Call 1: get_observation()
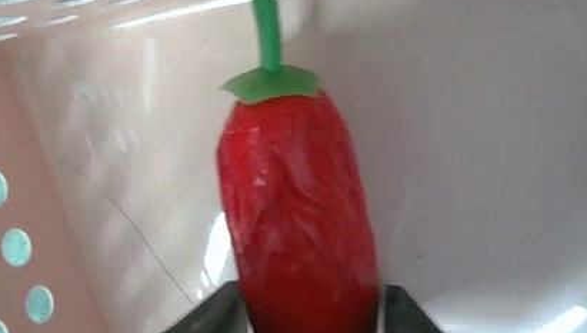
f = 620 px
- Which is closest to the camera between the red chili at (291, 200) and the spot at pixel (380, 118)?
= red chili at (291, 200)
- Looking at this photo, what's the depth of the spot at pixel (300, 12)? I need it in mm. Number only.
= 135
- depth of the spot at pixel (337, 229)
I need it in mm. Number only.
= 118
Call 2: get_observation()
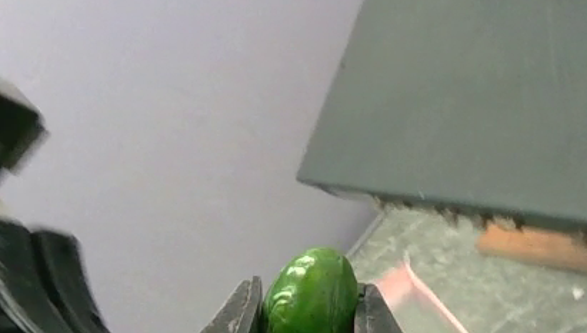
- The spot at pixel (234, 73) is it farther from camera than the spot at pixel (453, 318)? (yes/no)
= Yes
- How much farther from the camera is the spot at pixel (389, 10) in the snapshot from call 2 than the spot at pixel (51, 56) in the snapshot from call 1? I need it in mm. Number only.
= 328
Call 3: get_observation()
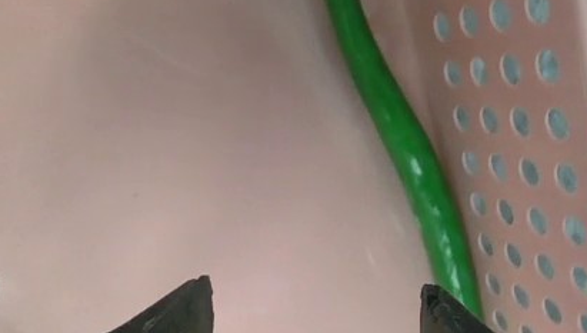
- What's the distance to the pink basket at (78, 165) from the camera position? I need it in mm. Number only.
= 196
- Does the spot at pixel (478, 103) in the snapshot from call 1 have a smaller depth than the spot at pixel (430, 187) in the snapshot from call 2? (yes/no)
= Yes
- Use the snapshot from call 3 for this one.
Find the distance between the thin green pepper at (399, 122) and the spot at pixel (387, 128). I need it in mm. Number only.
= 4
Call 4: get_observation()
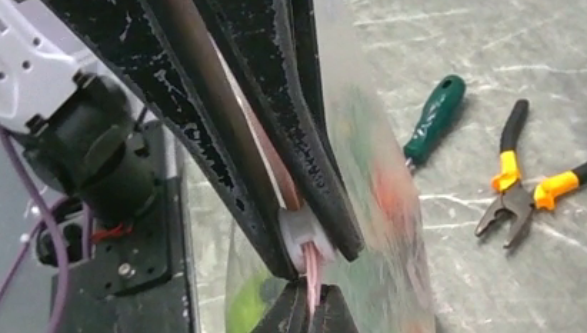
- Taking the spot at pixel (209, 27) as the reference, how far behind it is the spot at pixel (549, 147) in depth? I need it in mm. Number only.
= 377
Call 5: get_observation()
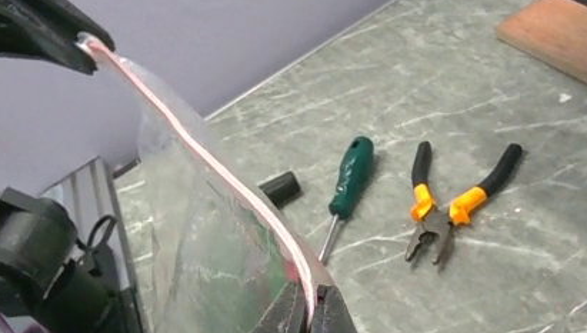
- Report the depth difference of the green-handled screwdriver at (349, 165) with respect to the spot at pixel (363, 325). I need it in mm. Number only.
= 112
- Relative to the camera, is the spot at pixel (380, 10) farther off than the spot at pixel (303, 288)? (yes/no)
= Yes
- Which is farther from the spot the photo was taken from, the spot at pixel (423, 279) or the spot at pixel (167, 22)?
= spot at pixel (167, 22)
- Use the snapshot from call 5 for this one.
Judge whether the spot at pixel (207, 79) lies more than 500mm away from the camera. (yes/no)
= Yes
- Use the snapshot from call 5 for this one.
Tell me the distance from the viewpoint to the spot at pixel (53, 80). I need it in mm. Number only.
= 785
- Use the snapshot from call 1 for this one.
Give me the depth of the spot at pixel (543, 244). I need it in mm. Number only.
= 136
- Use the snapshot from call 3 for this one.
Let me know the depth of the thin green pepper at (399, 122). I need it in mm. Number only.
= 207
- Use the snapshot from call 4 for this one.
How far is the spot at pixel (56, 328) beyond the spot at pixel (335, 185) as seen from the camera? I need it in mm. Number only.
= 399
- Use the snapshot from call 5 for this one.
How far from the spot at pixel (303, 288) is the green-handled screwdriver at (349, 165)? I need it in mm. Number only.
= 452
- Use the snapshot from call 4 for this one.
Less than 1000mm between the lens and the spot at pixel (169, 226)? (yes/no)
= Yes
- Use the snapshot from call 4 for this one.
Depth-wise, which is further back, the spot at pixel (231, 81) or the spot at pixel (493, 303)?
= spot at pixel (493, 303)
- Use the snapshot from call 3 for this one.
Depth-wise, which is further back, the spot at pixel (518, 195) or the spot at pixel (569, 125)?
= spot at pixel (518, 195)
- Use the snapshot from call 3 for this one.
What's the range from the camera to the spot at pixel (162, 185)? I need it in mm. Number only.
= 202
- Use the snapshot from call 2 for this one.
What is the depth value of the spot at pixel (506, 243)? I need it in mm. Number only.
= 635
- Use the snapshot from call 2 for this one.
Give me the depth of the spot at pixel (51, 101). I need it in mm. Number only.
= 684
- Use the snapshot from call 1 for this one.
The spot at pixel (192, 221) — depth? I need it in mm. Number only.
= 157
